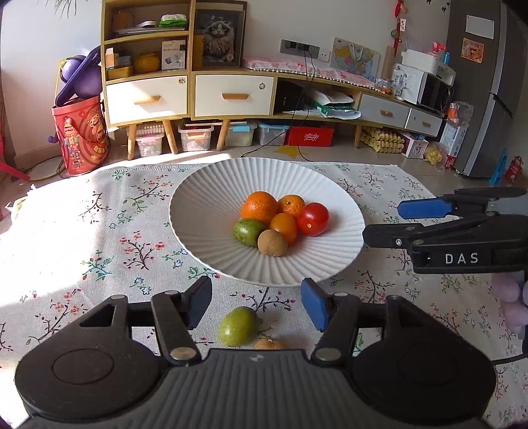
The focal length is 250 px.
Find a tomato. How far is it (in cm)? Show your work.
Pixel: (314, 216)
Edges: (303, 233), (324, 206)
Span in pixels = √((324 − 303)² + (233 − 206)²) = 34 px
Actual span ≈ 3.6 cm
Distance from the camera = focal length × actual span ÷ span in pixels = 250 × 3.6 ÷ 34 = 26.5 cm
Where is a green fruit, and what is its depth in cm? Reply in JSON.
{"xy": [239, 326], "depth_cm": 17.0}
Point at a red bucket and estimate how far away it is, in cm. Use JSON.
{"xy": [79, 127], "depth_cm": 82.0}
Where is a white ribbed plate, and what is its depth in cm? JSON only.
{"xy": [206, 203], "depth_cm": 27.5}
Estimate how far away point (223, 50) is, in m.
1.024
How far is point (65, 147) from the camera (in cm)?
84.3
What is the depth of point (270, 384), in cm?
4.9
